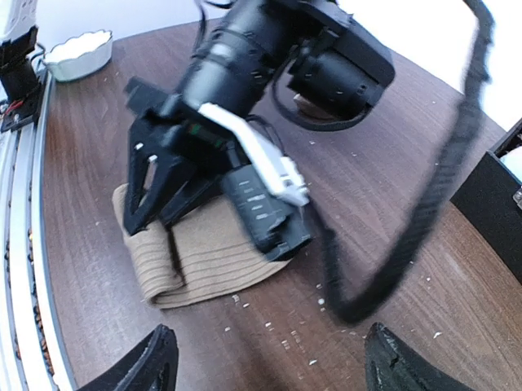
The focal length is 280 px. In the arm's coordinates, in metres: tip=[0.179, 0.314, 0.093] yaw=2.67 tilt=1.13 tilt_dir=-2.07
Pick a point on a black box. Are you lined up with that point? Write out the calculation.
Black box: pixel (488, 199)
Where the gripper would land, going straight down: (262, 364)
Offset right in the image ≈ 0.223 m
Offset up in the image ≈ 0.114 m
Image right, in the arm's axes = (cos(yaw), sin(yaw)) = (cos(2.67), sin(2.67)) = (-0.891, 0.454)
Image up, in the arm's axes = (-sin(yaw), cos(yaw)) = (-0.454, -0.891)
Move = offset right * image right + offset up * image up = 0.223 * (-0.891, 0.454) + 0.114 * (-0.454, -0.891) = (-0.250, 0.000) m
New position = tip + move = (0.179, 0.314) + (-0.250, 0.000) = (-0.071, 0.314) m
Distance to move = sqrt((-0.250)^2 + 0.000^2) = 0.250 m
Lined up (within 0.02 m)? 0.250 >= 0.02, so no
